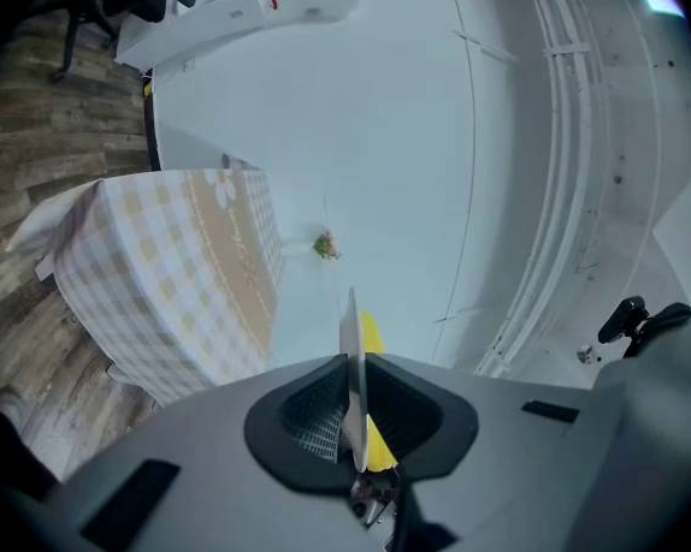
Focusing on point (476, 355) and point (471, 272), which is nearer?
point (471, 272)

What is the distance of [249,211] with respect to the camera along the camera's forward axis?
25.47 inches

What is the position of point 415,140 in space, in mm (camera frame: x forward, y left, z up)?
(912, -430, 841)

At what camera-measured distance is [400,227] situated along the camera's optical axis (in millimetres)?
1187

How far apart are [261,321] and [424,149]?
130.1 centimetres

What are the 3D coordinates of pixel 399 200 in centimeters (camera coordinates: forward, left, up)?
(109.2, -34.6, 49.2)

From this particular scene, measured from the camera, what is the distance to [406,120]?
84.8cm

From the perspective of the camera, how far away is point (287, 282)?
1.255m

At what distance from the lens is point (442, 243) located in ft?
4.276

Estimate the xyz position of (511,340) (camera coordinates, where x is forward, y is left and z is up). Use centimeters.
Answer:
(149.5, -178.6, -72.9)

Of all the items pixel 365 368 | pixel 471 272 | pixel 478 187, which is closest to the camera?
pixel 365 368

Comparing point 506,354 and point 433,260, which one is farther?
point 506,354

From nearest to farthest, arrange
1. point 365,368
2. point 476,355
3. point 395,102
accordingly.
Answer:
point 365,368 → point 395,102 → point 476,355

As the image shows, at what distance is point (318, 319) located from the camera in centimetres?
146.9

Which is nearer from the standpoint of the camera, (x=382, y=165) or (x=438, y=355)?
(x=382, y=165)

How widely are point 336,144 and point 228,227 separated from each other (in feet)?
2.555

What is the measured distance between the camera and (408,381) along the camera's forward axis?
72 millimetres

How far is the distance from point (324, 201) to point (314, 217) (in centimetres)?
11.2

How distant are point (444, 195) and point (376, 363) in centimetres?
137.6

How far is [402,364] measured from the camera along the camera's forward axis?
0.292 feet

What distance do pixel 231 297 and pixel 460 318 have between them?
7.114 ft

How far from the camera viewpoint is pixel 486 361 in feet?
5.983

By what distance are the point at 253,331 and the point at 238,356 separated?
0.129 metres
